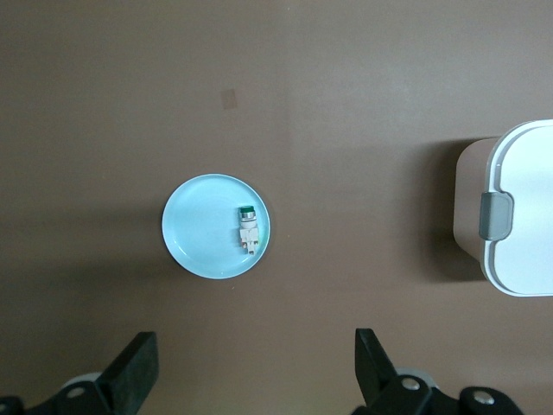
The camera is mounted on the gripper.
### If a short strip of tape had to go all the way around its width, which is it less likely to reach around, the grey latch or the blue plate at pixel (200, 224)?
the blue plate

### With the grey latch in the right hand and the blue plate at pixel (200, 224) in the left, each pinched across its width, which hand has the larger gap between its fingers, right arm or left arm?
left arm

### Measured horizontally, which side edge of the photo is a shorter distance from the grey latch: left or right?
right

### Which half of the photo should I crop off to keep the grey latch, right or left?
left

